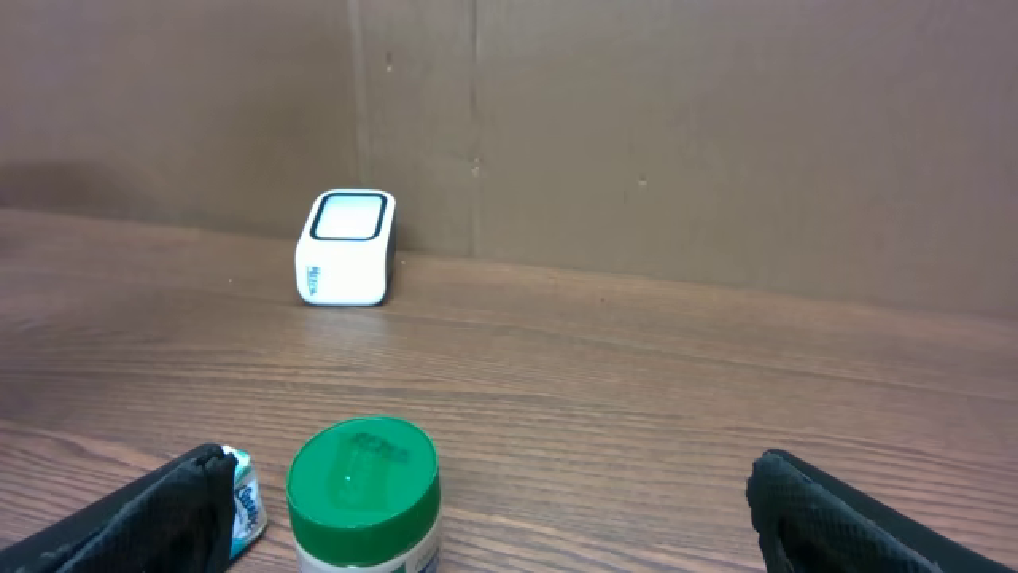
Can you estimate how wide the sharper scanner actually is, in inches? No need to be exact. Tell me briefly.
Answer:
That'd be about 4 inches.
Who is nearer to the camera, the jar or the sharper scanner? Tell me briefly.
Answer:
Pretty sure it's the jar.
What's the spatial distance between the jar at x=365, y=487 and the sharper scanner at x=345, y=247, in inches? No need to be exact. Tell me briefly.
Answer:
Roughly 13 inches in a straight line.
